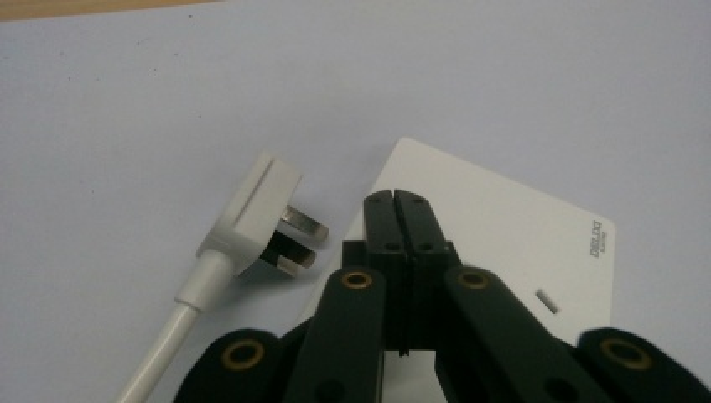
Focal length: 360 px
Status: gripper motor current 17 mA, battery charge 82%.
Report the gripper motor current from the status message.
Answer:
17 mA
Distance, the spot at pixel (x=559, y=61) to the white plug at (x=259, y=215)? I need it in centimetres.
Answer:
20.5 cm
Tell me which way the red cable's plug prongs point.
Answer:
The cable is white; its prongs point right.
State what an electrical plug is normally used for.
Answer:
It connects an electrical device to a power outlet.
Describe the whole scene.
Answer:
A black gripper with closed jaws is positioned over a flat white plate with a slot and printed lettering. To its left lies a white plug with metal prongs and a thick white cable. Both rest on a pale, plain surface.
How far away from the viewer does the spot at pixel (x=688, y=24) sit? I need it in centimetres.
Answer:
25.0 cm from the camera.
